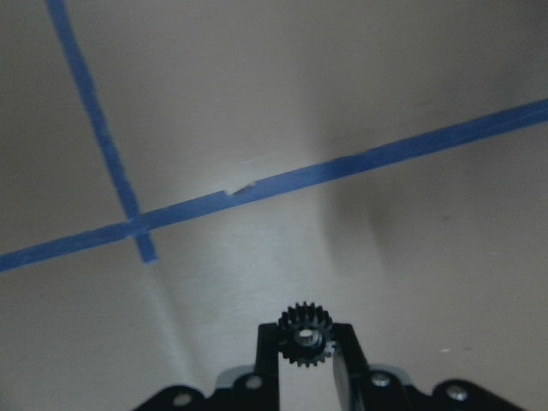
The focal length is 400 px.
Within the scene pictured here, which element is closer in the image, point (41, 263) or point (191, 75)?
point (191, 75)

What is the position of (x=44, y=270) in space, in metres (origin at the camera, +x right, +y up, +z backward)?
(-0.136, -0.038, -0.235)

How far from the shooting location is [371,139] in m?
0.194

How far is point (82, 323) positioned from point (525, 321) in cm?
24.7

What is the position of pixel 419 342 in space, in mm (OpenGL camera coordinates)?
(77, -73, -213)

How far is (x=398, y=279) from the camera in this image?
20.7cm

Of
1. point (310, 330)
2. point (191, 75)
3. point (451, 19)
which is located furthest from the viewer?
point (191, 75)

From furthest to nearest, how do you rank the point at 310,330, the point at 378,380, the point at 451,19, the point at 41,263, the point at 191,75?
the point at 41,263
the point at 191,75
the point at 451,19
the point at 310,330
the point at 378,380

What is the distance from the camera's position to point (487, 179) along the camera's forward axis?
191 mm

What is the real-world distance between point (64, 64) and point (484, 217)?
0.747 feet

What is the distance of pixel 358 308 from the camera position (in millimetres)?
214

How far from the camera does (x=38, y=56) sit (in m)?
0.208

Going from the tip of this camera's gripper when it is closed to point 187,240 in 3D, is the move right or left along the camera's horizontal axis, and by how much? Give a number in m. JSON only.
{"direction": "left", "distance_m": 0.060}

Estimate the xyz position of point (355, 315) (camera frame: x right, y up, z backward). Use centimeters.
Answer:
(4.4, -5.9, -21.5)

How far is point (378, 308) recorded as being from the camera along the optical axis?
0.212 m

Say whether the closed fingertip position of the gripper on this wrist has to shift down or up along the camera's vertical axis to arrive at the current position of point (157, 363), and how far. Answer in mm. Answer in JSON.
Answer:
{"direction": "down", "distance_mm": 36}

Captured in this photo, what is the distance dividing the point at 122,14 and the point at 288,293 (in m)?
0.167

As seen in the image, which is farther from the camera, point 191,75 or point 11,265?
point 11,265

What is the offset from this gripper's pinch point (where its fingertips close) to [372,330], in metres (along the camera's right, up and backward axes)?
(0.041, -0.009, -0.055)

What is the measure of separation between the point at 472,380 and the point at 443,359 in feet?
0.065

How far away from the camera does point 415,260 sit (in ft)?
0.669

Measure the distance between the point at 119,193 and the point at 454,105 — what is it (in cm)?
17.7

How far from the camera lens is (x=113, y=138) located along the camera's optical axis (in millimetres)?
212

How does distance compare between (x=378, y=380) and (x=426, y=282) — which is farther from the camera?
(x=426, y=282)

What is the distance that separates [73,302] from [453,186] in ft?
0.729

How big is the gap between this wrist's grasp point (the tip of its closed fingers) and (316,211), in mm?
72

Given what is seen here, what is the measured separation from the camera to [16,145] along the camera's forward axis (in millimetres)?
221
